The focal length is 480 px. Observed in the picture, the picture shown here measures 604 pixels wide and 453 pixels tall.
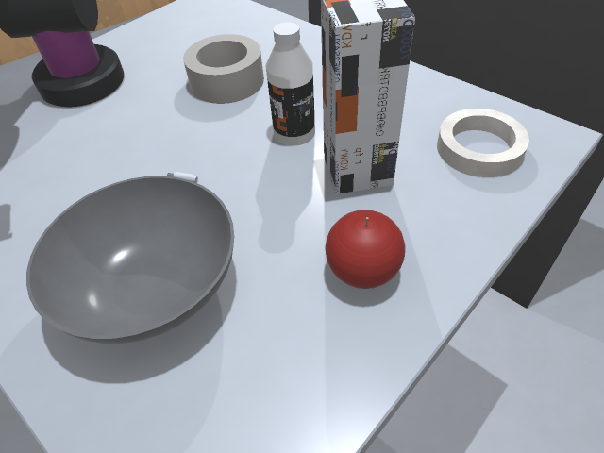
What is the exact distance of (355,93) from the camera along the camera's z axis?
47.0 centimetres

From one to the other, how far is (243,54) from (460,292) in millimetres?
488

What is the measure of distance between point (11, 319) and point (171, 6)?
0.69 meters

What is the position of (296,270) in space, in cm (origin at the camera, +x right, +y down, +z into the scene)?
(-0.5, 4.6, 50.3)

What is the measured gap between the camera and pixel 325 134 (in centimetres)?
57.4

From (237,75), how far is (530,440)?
1075mm

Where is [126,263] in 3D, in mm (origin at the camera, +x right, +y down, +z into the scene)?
(-189, 40, 515)

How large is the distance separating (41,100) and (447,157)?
611 mm

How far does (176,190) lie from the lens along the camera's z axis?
51.8 centimetres

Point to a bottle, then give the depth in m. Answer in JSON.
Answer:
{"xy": [291, 87], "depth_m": 0.568}

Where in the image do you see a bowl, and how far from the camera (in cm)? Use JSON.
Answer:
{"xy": [131, 260], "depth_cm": 51.8}

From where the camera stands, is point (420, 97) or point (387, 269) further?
point (420, 97)

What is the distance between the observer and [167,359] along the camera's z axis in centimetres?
44.4

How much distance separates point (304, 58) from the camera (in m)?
0.56

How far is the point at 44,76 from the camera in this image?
0.71 m

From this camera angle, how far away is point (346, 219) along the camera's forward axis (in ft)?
1.50

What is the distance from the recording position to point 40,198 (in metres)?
0.59

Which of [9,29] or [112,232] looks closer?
[112,232]

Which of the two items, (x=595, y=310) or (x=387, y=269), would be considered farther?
(x=595, y=310)
